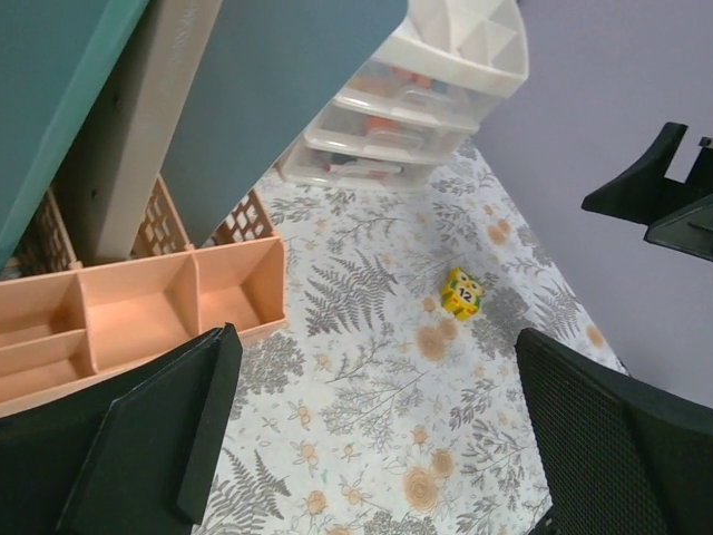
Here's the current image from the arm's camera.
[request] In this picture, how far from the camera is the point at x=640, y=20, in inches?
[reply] 28.3in
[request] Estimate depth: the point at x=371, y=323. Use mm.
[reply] 556mm
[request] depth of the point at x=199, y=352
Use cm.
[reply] 12.0cm
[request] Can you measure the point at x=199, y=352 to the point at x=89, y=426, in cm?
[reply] 4.4cm
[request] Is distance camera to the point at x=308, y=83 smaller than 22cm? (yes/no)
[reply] no
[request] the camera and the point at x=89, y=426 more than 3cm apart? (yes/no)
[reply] yes
